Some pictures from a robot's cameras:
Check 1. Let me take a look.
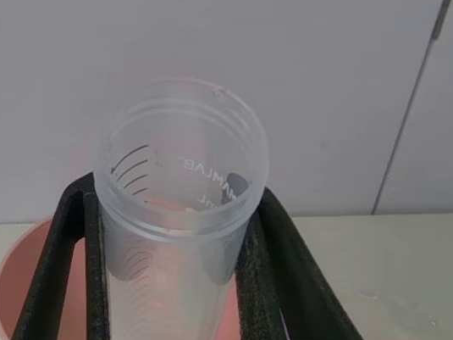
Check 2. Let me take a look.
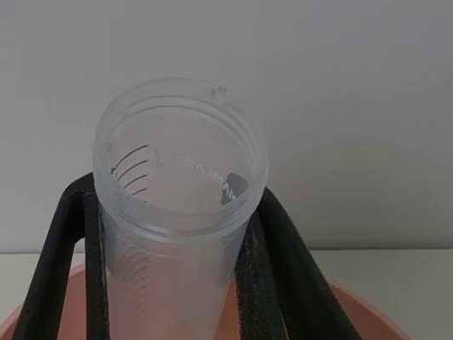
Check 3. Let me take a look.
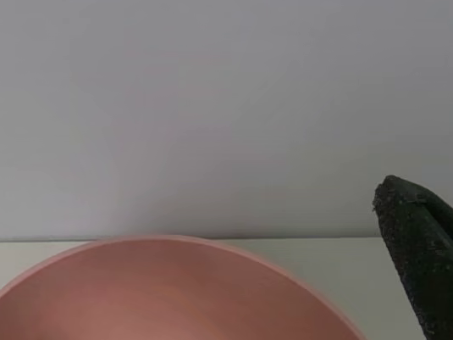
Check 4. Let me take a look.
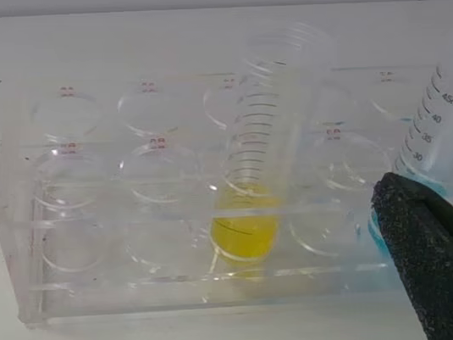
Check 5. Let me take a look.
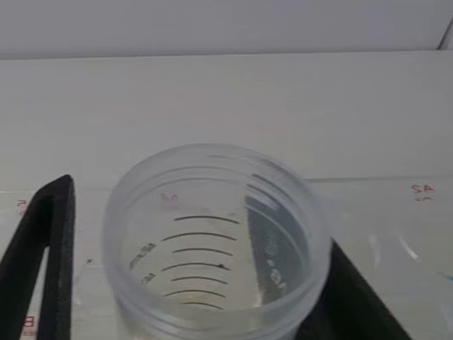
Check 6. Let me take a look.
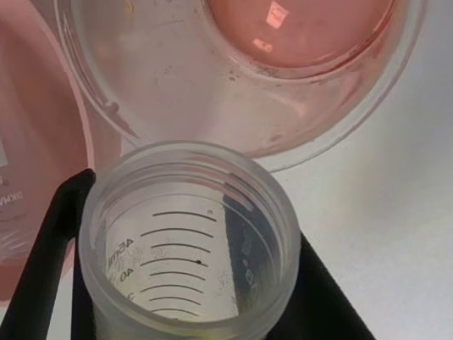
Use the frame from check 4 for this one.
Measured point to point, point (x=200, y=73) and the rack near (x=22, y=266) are 191 millimeters apart.
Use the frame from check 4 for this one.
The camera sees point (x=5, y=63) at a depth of 363 millimeters.
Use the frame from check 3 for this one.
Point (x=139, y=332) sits 230 millimeters from the camera.
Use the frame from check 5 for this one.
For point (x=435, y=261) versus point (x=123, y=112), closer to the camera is point (x=435, y=261).
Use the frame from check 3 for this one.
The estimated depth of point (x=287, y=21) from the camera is 238 millimeters.
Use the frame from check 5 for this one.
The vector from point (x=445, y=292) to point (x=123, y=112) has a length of 172 millimeters.
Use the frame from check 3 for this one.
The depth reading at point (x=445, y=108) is 291 millimeters.
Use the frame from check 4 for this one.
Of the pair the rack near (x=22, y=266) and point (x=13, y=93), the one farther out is point (x=13, y=93).
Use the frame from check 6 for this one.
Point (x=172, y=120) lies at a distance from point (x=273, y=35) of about 58 millimeters.
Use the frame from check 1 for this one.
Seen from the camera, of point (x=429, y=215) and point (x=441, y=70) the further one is point (x=429, y=215).
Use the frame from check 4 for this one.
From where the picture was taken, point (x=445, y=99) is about 214 millimeters away.
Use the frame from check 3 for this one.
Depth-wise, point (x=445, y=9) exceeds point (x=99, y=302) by 34 millimeters.
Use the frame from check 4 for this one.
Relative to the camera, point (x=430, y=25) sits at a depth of 460 millimeters.
